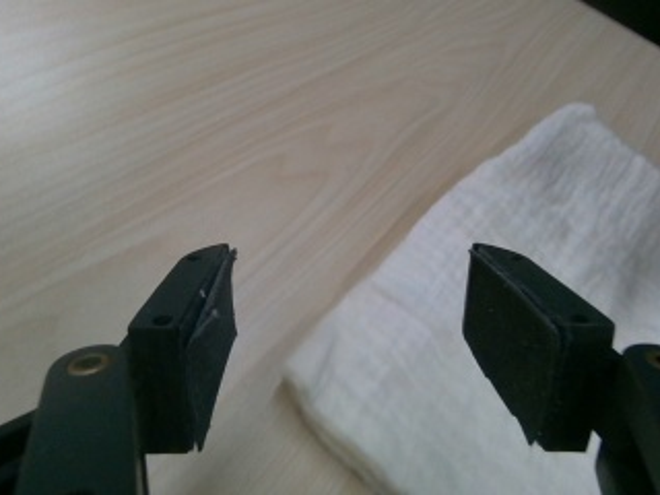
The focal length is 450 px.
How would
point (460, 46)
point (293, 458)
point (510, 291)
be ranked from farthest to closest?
point (460, 46) → point (293, 458) → point (510, 291)

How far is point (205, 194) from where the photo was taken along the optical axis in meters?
0.194

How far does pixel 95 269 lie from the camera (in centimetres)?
16.1

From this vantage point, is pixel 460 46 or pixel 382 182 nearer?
pixel 382 182

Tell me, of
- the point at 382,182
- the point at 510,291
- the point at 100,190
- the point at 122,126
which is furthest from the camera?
the point at 382,182

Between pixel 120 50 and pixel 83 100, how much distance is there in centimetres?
4.5

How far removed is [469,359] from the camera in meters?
0.186

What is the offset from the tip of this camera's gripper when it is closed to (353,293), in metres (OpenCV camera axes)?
(0.006, 0.011, 0.071)

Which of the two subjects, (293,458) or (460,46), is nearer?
(293,458)

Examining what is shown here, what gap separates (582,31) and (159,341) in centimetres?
49.5

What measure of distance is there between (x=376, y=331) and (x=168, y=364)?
12.0 cm

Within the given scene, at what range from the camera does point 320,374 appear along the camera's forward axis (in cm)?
16.1

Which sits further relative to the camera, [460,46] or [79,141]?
[460,46]

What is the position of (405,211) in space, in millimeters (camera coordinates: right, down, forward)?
(37, -18, 226)

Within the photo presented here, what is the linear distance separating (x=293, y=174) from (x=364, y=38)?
151 millimetres

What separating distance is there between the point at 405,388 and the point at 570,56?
0.353m

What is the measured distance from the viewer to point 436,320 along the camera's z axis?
0.190m

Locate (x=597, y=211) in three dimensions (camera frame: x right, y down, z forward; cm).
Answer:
(15.7, -2.1, 27.1)

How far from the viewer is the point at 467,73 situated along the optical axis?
0.323m

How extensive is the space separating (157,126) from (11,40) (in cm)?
8.9

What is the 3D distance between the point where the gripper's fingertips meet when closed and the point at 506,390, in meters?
0.045

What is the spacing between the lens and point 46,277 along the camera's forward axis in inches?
6.06

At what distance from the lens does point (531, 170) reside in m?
0.268

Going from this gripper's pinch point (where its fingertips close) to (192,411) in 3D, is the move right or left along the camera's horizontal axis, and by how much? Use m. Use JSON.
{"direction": "left", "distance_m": 0.026}

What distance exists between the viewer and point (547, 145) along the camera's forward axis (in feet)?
0.949

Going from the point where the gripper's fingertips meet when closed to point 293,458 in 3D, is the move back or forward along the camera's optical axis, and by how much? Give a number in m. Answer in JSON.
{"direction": "forward", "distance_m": 0.032}

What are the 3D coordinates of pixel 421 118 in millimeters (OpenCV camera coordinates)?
(55, -78, 274)
